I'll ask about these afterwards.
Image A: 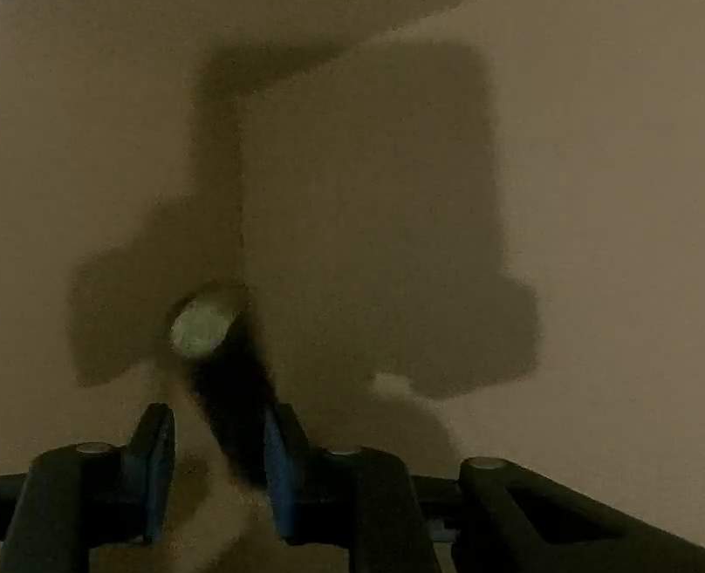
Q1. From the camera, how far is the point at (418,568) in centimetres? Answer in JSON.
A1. {"value_cm": 6.7}

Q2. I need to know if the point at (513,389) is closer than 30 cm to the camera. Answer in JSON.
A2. {"value": true}

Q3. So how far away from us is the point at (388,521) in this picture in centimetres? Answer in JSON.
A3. {"value_cm": 7.7}

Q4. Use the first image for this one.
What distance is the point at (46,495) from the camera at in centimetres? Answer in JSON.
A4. {"value_cm": 7.2}

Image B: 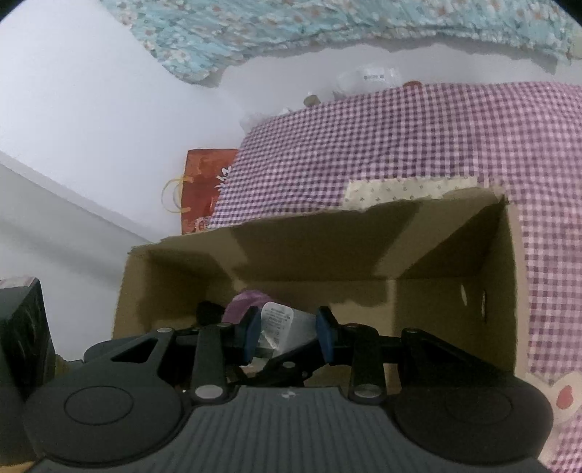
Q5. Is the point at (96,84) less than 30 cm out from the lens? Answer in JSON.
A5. {"value": false}

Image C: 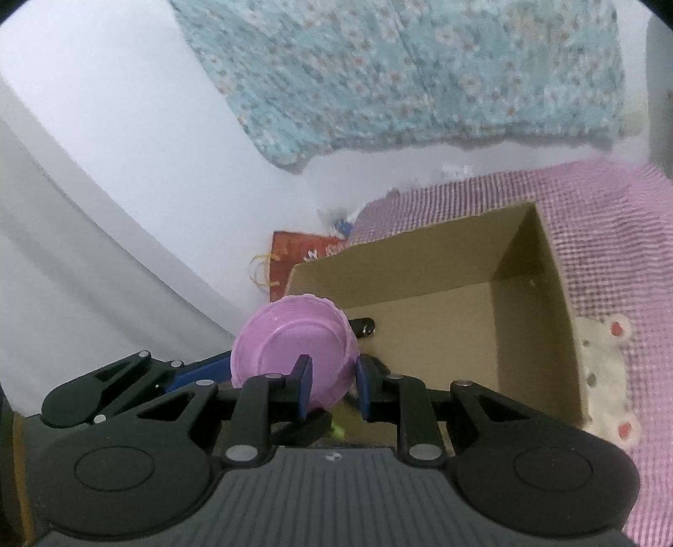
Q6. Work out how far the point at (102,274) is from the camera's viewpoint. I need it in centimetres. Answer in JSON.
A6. {"value_cm": 80.0}

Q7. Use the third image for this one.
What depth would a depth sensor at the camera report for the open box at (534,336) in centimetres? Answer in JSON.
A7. {"value_cm": 26.8}

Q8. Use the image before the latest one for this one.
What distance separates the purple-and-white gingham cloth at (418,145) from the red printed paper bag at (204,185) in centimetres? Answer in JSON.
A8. {"value_cm": 59.5}

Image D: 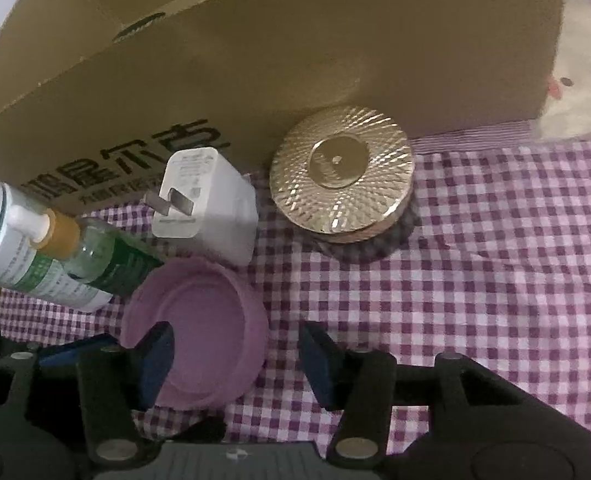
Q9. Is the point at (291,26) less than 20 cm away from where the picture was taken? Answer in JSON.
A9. {"value": true}

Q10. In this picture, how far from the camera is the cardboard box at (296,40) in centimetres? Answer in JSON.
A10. {"value_cm": 12.2}

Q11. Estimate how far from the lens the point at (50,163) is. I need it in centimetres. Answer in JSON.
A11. {"value_cm": 18.1}

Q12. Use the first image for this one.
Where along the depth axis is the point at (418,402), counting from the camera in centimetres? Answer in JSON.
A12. {"value_cm": 18.8}

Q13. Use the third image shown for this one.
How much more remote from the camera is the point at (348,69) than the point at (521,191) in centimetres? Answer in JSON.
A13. {"value_cm": 31.2}

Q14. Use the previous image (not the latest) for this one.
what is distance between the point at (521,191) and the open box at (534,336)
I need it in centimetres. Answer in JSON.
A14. {"value_cm": 23.3}

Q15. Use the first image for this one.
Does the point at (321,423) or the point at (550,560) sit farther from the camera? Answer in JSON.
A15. {"value": "point at (321,423)"}

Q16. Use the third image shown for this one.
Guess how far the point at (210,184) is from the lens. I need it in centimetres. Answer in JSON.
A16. {"value_cm": 81.2}

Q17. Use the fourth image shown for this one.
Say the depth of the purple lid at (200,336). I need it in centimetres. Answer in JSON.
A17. {"value_cm": 15.5}

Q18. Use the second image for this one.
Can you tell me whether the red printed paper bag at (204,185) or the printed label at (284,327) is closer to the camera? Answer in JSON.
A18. {"value": "printed label"}

